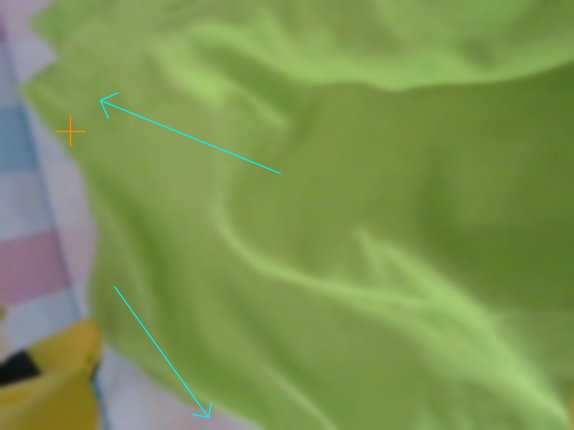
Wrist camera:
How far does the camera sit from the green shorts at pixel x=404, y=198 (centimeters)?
14.7 cm
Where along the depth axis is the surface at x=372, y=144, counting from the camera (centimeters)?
15.9 cm
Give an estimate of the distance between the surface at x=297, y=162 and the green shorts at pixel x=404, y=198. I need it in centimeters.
5.3 cm
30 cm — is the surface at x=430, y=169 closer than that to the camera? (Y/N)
Y
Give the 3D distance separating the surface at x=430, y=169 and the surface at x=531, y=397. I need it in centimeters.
7.2 cm
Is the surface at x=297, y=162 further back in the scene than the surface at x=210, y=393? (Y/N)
N
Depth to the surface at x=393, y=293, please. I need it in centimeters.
16.0 cm
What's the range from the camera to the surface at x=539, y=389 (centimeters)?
12.9 cm
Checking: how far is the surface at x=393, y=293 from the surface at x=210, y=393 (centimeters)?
17.1 cm
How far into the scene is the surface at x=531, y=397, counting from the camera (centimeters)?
13.6 cm
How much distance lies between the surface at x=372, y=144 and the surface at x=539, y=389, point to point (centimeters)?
8.8 cm
